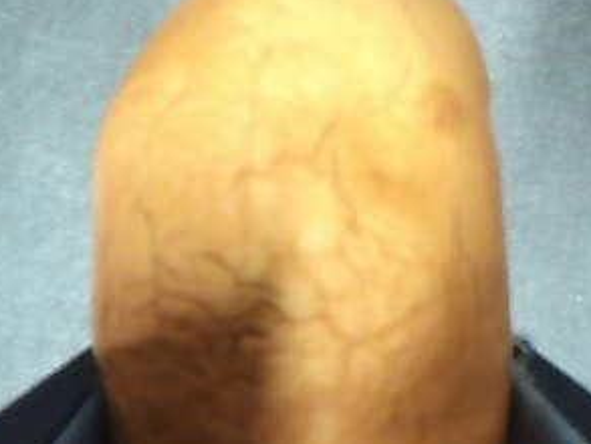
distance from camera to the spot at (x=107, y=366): 10.7 centimetres
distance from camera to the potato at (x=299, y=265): 9.2 centimetres
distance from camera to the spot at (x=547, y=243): 30.0 centimetres
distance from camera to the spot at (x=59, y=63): 33.0 centimetres
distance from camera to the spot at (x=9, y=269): 33.0 centimetres
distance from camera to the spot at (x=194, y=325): 9.6 centimetres
